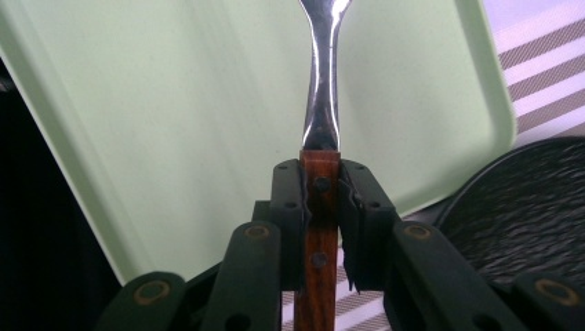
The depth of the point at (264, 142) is 191 millimeters.
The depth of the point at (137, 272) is 193 millimeters.
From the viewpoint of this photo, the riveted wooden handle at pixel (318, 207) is 95 millimeters away.
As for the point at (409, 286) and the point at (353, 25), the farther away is the point at (353, 25).
